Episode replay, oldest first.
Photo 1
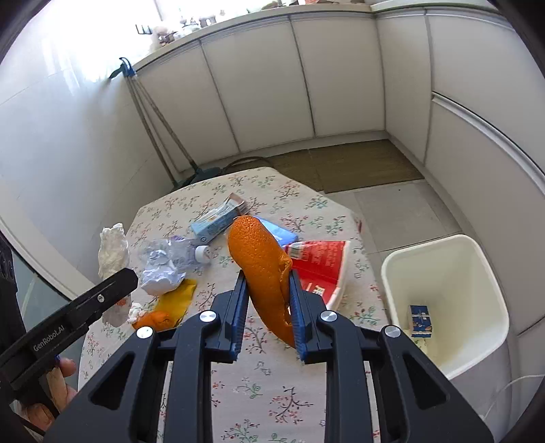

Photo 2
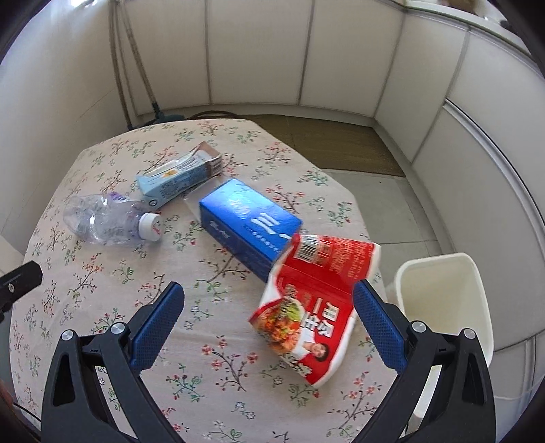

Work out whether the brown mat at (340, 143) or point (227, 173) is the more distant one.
the brown mat at (340, 143)
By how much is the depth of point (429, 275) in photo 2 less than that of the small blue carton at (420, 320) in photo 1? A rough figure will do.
4 in
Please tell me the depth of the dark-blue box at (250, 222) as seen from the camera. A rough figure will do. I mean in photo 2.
8 in
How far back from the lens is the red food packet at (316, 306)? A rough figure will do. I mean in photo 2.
7 in
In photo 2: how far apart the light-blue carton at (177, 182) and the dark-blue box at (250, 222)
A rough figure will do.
5 in
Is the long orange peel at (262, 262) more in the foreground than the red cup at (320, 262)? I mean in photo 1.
yes
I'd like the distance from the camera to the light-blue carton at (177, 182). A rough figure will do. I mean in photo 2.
10 in
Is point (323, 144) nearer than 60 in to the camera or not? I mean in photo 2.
yes
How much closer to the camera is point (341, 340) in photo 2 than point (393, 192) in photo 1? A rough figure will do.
23 in
